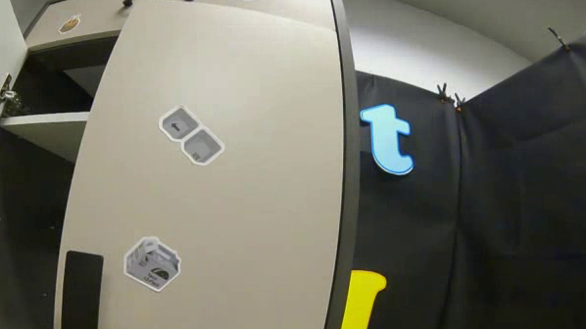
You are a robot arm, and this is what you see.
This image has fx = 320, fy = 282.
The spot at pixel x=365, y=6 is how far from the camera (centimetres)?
149.7

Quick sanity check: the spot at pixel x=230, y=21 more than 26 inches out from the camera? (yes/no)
No

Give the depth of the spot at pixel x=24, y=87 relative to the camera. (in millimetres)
373

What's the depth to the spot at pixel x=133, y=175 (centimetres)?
28.0

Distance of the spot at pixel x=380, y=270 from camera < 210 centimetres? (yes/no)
Yes

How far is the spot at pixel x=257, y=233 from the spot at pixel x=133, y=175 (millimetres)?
140

